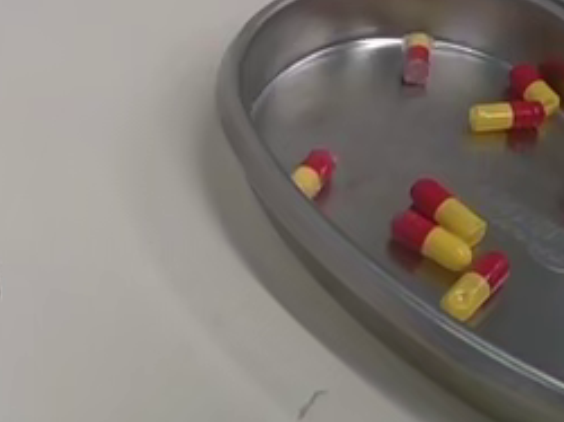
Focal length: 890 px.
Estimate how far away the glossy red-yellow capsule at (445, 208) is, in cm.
22.5
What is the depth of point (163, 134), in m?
0.236
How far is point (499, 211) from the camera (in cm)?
22.1
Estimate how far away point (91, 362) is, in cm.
17.8
